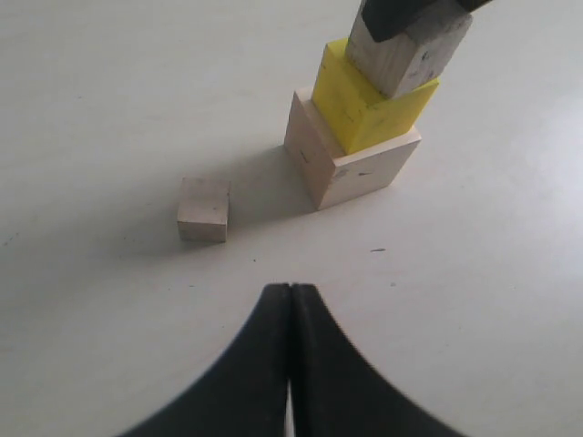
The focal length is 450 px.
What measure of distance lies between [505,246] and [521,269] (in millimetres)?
24

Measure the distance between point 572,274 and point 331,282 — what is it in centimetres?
22.5

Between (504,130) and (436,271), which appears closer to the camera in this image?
(436,271)

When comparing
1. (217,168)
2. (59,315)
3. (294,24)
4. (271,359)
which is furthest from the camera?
(294,24)

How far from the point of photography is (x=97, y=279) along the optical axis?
0.36 m

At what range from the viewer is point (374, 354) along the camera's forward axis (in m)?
0.36

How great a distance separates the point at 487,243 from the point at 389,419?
1.286ft

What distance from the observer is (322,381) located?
0.07 m

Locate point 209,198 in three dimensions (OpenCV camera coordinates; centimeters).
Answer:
(-6.4, 0.0, 35.8)

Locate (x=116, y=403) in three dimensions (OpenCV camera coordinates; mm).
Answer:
(-122, 145, 319)

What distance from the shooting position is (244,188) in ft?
1.35

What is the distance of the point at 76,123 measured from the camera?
420mm

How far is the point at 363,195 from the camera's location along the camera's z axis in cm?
42.3

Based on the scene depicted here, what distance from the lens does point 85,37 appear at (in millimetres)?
469

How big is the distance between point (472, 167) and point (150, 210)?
1.031 ft

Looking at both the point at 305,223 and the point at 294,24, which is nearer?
the point at 305,223

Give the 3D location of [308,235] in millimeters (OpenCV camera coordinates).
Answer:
(16, 33, 397)

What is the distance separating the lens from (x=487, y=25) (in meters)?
0.56

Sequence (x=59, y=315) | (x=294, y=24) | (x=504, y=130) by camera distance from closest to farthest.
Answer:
(x=59, y=315) < (x=504, y=130) < (x=294, y=24)

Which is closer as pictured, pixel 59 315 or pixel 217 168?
pixel 59 315

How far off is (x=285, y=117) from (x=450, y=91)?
0.19m

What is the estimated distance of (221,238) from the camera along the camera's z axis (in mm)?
376

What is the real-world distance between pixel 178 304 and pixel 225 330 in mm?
43
